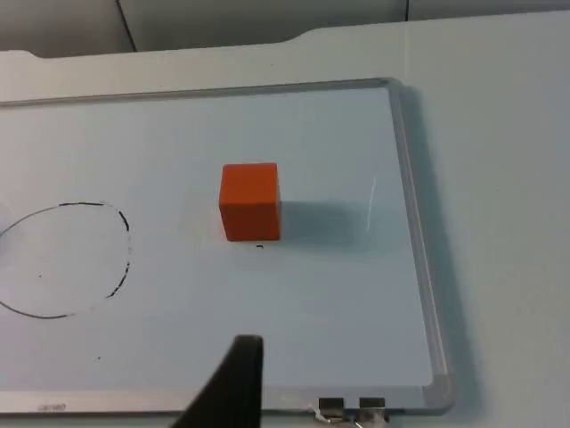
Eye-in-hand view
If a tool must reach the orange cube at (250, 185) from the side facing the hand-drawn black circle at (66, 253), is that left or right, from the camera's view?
Left.

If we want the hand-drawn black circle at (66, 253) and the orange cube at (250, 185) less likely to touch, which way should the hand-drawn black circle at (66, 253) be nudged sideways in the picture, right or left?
Left.

